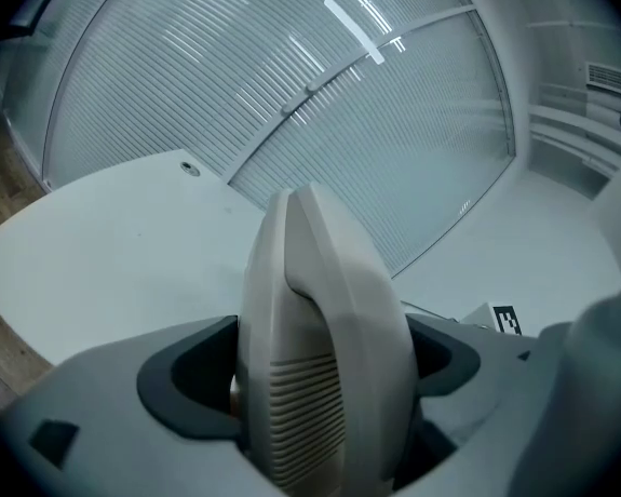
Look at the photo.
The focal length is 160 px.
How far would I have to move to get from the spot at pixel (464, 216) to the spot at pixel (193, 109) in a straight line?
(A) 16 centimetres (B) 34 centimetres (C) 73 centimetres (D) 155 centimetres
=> D
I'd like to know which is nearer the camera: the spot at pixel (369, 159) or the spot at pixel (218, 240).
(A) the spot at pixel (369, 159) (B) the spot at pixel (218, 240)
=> B
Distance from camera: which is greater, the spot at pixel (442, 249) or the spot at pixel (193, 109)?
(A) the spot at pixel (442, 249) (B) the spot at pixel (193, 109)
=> A
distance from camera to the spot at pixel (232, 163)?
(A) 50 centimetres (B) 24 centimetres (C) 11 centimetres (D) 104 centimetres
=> A
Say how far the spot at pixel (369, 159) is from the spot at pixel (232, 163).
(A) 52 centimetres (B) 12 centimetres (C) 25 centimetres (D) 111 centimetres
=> A
